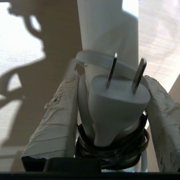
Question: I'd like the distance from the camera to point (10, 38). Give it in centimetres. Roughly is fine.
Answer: 15 cm or so.

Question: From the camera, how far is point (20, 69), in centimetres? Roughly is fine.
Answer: Depth: 16 cm.

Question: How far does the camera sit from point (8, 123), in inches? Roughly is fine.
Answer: Its depth is about 6 in.

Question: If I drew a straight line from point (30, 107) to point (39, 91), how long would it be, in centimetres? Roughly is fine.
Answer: Roughly 2 cm in a straight line.

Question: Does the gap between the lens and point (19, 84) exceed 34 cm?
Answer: nope

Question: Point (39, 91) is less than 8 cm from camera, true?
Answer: nope

